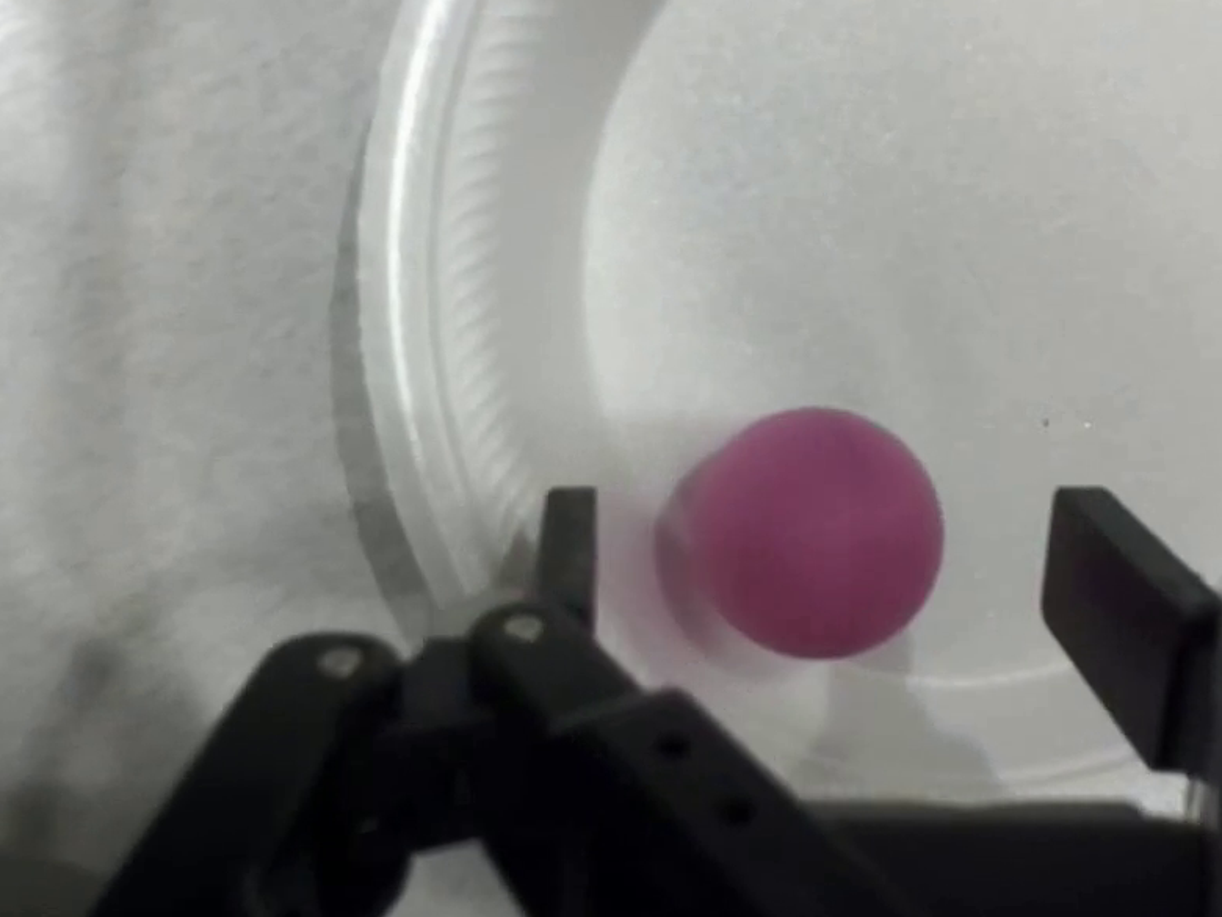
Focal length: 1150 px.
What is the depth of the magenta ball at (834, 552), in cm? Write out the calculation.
Real size ~ 3.7 cm
Edge pixels: (729, 442), (904, 625)
Apparent size = sqrt((904 - 729)**2 + (625 - 442)**2) = 253 px
Distance from the camera = focal length * real size / apparent size = 1150 * 3.7 / 253 = 16.8 cm
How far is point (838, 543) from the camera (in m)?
0.163
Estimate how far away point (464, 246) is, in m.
0.168
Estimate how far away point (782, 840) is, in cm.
8.4
